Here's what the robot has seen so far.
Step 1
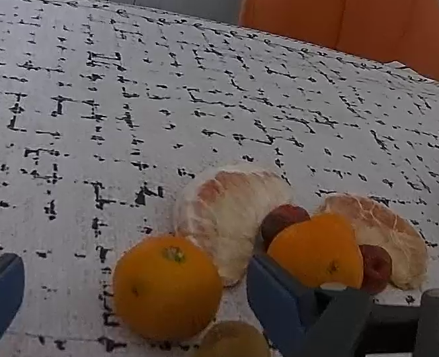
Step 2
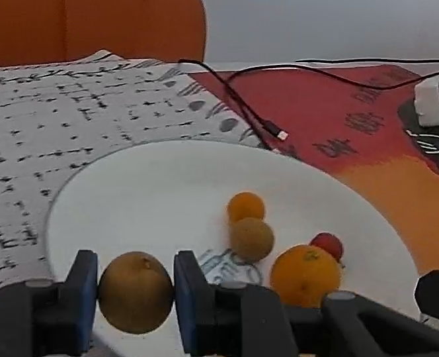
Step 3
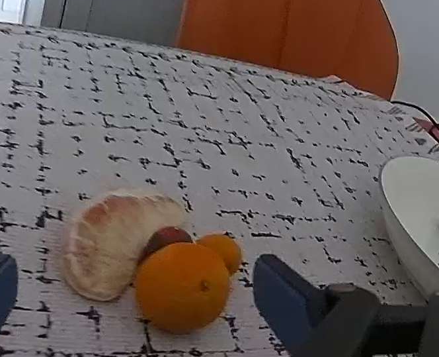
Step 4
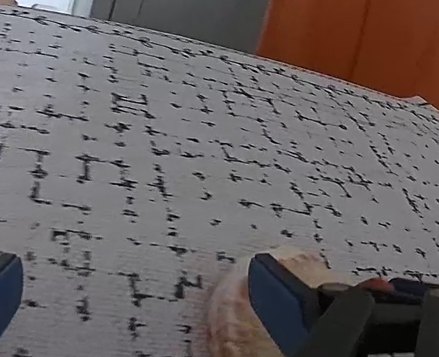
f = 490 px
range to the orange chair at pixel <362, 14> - 78.8 centimeters
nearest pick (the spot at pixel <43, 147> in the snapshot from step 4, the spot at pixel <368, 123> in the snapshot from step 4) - the spot at pixel <43, 147> in the snapshot from step 4
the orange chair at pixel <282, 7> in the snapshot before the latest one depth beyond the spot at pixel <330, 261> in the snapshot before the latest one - 53.7 centimeters
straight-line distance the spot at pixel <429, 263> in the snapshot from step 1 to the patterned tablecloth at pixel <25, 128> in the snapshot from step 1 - 23.9 centimeters
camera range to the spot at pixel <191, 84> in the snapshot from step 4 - 38.0 centimeters
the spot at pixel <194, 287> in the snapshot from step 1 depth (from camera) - 16.4 centimeters
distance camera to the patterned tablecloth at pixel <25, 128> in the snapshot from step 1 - 24.3 centimeters
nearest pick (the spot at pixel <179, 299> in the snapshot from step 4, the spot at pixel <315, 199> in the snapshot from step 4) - the spot at pixel <179, 299> in the snapshot from step 4
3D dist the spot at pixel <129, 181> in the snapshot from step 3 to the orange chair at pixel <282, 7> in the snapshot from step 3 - 65.0 centimeters
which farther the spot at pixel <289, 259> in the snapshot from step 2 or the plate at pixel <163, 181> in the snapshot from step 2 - the plate at pixel <163, 181> in the snapshot from step 2
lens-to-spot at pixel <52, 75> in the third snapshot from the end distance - 46.8 centimeters
